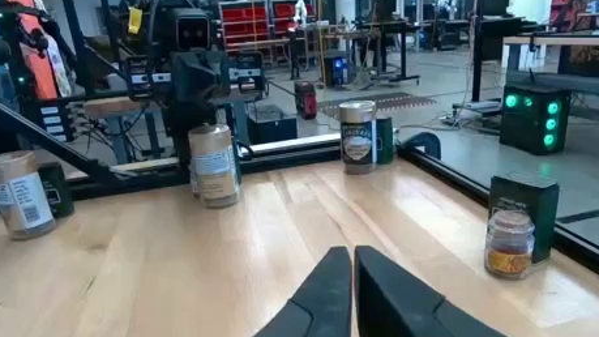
**Measure the sideways offset of the jar @ (510, 242) from the jaws.
Options: right by 6.9 inches | left by 6.9 inches**
right by 6.9 inches

**I need the approach-axis distance from the fingertips to the jar @ (510, 242).
Options: 18.6 inches | 9.9 inches**
9.9 inches

